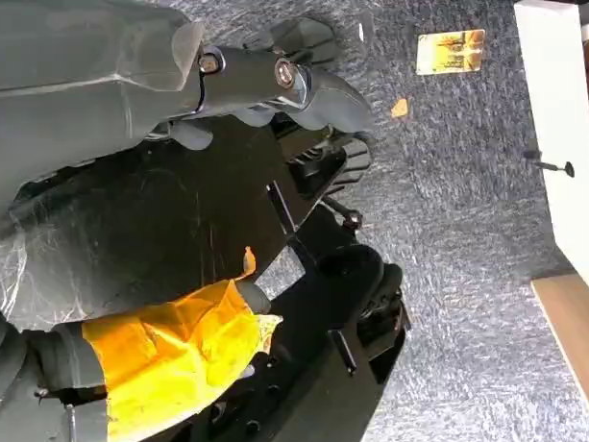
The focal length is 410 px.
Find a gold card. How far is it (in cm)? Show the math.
Position in the image: (450, 50)
Edge pixels: (418, 54), (482, 49)
Apparent size = √((482 − 418)² + (54 − 49)²) = 64 px
Physical size ≈ 7.1 cm
Depth = focal length × physical size / apparent size = 410 × 7.1 / 64 = 45.5 cm
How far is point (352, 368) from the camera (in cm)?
25.5
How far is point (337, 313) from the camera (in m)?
0.262
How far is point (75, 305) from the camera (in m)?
0.140
